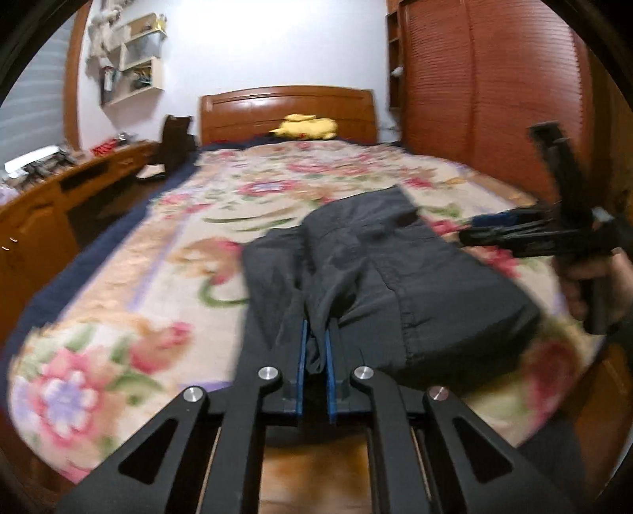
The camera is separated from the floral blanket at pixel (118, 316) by 25.3 centimetres.
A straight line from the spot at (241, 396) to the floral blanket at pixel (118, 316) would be 31.8 centimetres long.
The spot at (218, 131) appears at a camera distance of 161.2 centimetres.
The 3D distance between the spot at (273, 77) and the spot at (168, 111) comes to 93.7 centimetres.
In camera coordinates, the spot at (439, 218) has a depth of 53.8 centimetres.
